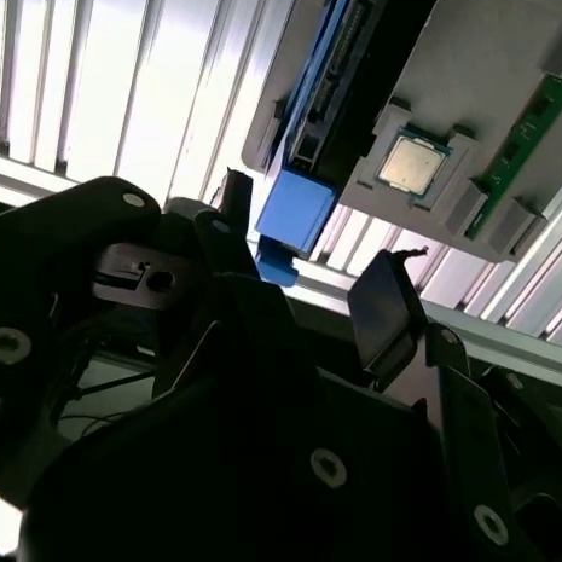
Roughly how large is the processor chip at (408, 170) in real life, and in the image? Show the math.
Actual size ≈ 3.3 cm
Edge pixels: (399, 189), (424, 140)
Size in the image = √((424 − 399)² + (189 − 140)²) = 55 px
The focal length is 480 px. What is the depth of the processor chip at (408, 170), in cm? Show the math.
Depth = focal length × actual size ÷ size in the image = 480 × 3.3 ÷ 55 = 28.8 cm
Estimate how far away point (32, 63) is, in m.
0.297
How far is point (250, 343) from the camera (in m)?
0.079
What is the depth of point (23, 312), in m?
0.067
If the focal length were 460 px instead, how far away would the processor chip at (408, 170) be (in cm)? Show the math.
Depth = focal length × actual size ÷ size in the image = 460 × 3.3 ÷ 55 = 27.6 cm
